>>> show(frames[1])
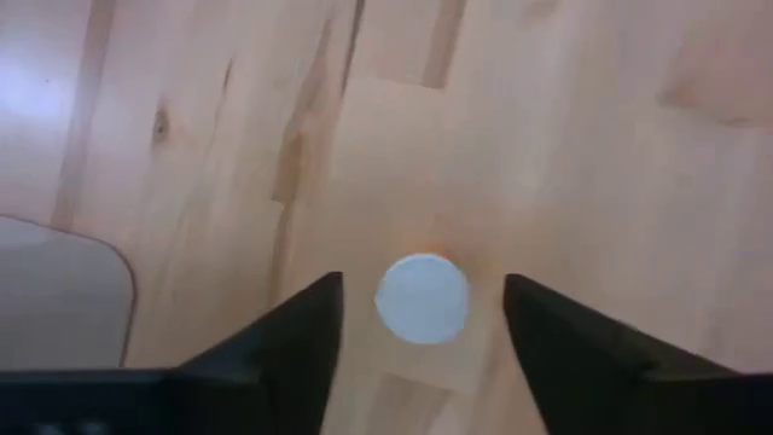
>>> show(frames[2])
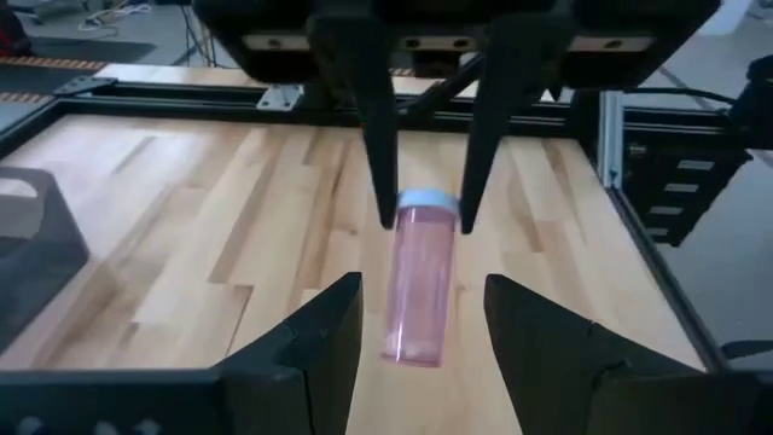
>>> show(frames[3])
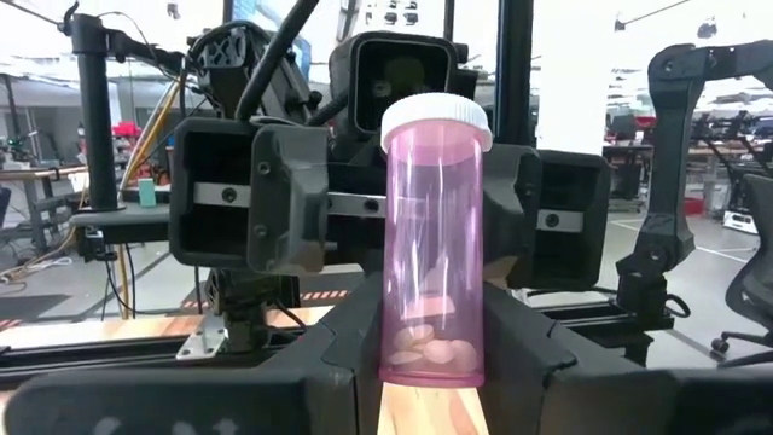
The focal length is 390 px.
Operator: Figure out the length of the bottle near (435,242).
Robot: 6.6 cm, roughly.
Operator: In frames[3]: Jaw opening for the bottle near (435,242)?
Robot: 2.2 cm, roughly.
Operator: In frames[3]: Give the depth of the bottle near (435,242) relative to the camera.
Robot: About 8.7 cm.
